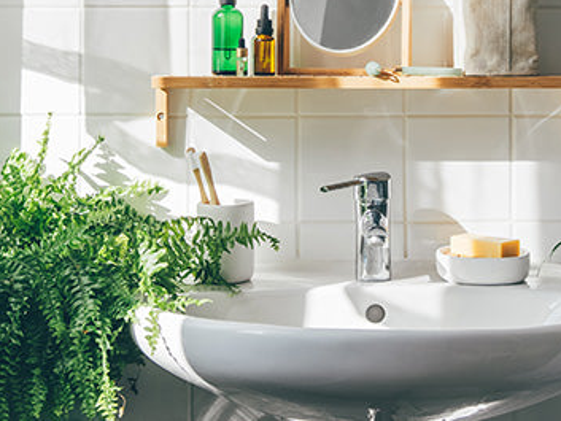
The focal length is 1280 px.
[request] Camera-to-canvas storage pouch range?
[reply] About 1.71 m.
[request] Please report the distance between the lens and the white ceramic dish.
[reply] About 1.64 m.
[request] How long is the white ceramic dish in reality?
[reply] About 0.12 m.
